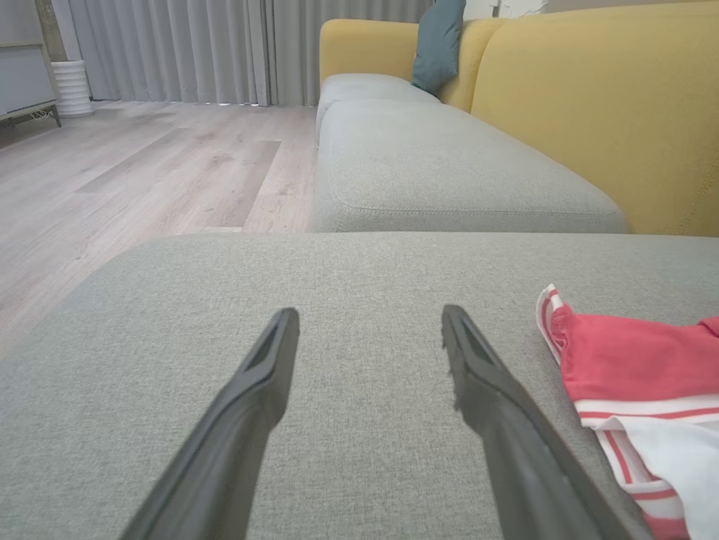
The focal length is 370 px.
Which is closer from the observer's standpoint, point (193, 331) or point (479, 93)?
point (193, 331)

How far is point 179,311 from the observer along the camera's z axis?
292 millimetres

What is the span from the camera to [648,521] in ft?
0.513

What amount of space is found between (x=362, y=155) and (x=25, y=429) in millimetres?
680

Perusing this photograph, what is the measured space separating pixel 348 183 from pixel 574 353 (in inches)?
20.03

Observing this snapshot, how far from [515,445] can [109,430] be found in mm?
227

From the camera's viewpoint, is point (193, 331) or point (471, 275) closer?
point (193, 331)

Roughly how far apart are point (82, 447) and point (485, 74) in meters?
1.574

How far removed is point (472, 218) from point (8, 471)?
59.4 cm

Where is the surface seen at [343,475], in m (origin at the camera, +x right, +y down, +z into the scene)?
(-0.008, 0.104, 0.180)

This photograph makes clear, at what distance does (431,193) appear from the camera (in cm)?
61.7

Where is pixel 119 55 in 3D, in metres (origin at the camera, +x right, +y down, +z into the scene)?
(-2.087, -1.864, 3.201)

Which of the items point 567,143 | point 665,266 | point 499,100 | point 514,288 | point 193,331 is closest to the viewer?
point 193,331

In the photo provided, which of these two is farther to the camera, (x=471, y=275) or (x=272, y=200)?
(x=272, y=200)

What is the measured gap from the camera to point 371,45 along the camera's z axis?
7.992 feet

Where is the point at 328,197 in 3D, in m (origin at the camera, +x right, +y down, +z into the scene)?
(-0.055, -0.128, 0.657)

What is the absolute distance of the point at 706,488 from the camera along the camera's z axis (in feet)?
0.493

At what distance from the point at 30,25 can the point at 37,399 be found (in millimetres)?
3507

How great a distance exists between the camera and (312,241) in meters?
0.404

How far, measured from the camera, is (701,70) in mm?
552

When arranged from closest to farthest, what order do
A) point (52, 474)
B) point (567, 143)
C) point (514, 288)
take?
point (52, 474) → point (514, 288) → point (567, 143)

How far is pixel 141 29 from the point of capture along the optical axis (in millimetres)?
3114

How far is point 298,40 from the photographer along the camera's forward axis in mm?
3236
